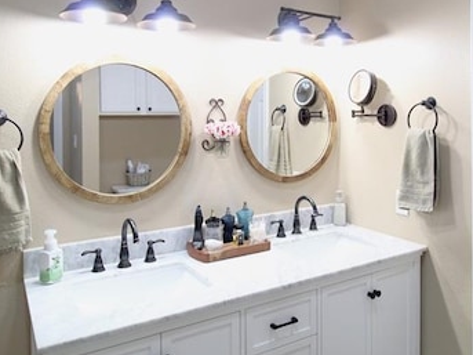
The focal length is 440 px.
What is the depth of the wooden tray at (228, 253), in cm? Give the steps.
Edges: (186, 252), (270, 248)
True span ≈ 38.2 cm
Span in pixels = √((270 - 186)² + (252 - 248)²) = 84 px
Depth = focal length × true span / span in pixels = 440 × 38.2 / 84 = 200.1 cm
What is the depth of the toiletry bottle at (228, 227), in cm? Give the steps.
Edges: (228, 207), (229, 243)
True span ≈ 16.8 cm
Span in pixels = √((229 - 228)² + (243 - 207)²) = 36 px
Depth = focal length × true span / span in pixels = 440 × 16.8 / 36 = 205.3 cm
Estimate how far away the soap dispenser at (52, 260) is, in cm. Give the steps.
Edges: (51, 228), (51, 284)
True span ≈ 21.3 cm
Span in pixels = 284 - 228 = 56 px
Depth = focal length × true span / span in pixels = 440 × 21.3 / 56 = 167.4 cm
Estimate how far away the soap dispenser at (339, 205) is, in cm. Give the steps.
Edges: (340, 189), (340, 225)
True span ≈ 20.9 cm
Span in pixels = 225 - 189 = 36 px
Depth = focal length × true span / span in pixels = 440 × 20.9 / 36 = 255.4 cm
